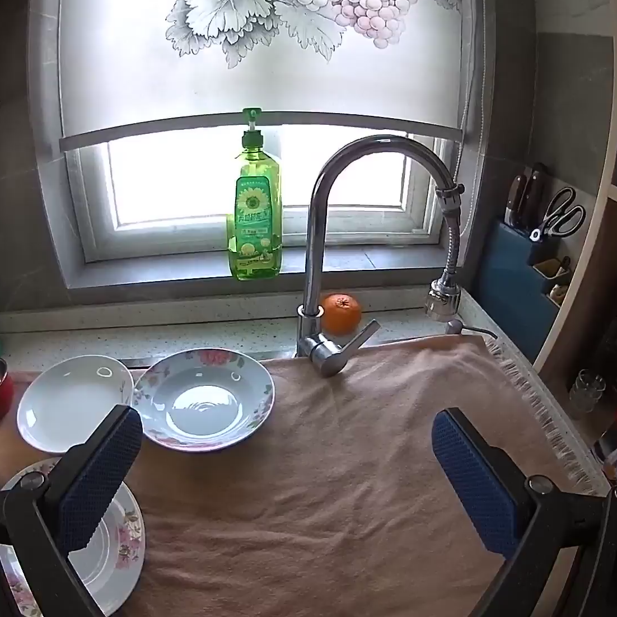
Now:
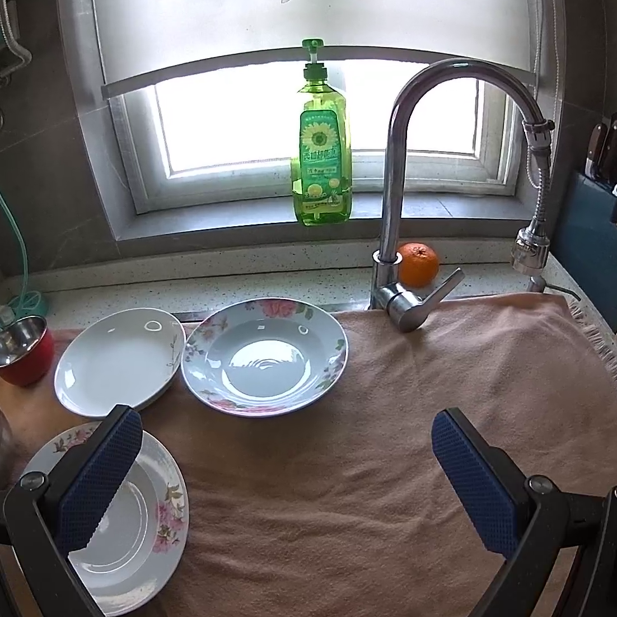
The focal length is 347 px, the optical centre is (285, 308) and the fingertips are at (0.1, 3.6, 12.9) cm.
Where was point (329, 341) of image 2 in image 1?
[258, 386]
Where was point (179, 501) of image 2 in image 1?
[135, 523]
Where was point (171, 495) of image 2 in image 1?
[128, 519]
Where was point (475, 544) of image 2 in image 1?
[395, 554]
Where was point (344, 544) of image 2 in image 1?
[278, 556]
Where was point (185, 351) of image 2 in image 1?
[133, 395]
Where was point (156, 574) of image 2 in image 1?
[120, 588]
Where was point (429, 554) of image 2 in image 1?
[354, 564]
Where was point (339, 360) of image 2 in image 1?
[267, 403]
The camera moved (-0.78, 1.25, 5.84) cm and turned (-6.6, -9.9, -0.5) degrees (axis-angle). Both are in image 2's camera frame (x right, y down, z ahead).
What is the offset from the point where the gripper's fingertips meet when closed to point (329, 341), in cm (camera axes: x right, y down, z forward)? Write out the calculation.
Same point in image 1: (258, 386)
Lens distortion: too large to triangulate
Estimated depth ≈ 38.0 cm
Right of the camera = (x - centre x) * depth / focal length = (329 - 285) * 38.0 / 347 = 4.8 cm
Down from the camera = (y - centre y) * depth / focal length = (341 - 308) * 38.0 / 347 = 3.6 cm
Offset = (right, down, depth) - fingertips = (4.8, 3.6, 38.0) - (0.1, 3.6, 12.9) = (4.7, 0.0, 25.1) cm
Between the fingers? no
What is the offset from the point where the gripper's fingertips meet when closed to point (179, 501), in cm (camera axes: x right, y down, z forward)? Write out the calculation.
Same point in image 1: (135, 523)
Lens distortion: too large to triangulate
Estimated depth ≈ 24.6 cm
Right of the camera ≈ -8.9 cm
Down from the camera ≈ 16.0 cm
Offset = (right, down, depth) - fingertips = (-8.9, 16.0, 24.6) - (0.1, 3.6, 12.9) = (-9.0, 12.4, 11.7) cm
Between the fingers? no
